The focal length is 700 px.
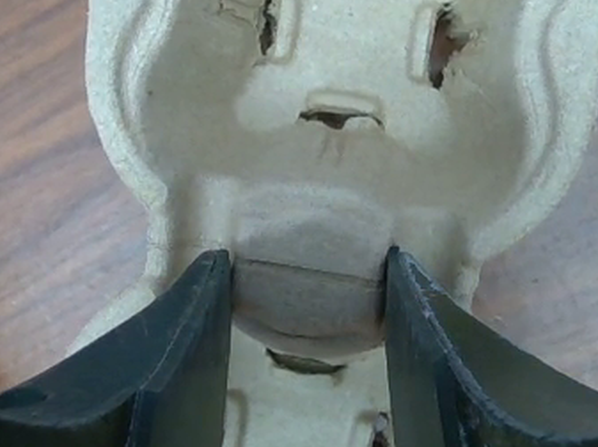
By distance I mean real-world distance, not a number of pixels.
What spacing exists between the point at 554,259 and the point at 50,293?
0.563 feet

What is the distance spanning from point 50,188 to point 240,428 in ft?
0.369

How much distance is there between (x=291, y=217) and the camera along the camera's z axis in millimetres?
149

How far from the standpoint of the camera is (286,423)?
18.8cm

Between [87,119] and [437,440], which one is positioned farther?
[87,119]

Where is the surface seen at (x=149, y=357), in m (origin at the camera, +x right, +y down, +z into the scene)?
(-0.019, 0.017, 0.091)

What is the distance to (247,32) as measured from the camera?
6.63 inches

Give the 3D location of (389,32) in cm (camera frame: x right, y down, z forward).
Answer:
(2.2, -4.7, 17.0)

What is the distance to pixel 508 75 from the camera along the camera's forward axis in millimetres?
141

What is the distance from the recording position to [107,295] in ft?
0.807

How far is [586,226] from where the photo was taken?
0.713 feet

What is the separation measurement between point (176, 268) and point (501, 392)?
89 millimetres

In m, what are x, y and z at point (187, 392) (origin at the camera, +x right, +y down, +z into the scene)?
(-0.015, 0.023, 0.097)

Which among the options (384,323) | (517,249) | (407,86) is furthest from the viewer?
(517,249)

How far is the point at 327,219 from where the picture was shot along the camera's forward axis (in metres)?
0.148

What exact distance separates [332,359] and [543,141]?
6.4 centimetres

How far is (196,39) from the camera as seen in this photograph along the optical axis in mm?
153

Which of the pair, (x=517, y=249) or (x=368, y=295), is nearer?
(x=368, y=295)

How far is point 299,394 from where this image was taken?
0.611 feet

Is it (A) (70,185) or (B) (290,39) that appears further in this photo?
(A) (70,185)

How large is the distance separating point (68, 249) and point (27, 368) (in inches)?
1.82

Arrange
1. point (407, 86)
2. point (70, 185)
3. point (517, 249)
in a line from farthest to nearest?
point (70, 185)
point (517, 249)
point (407, 86)

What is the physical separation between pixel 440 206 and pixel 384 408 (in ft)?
0.200
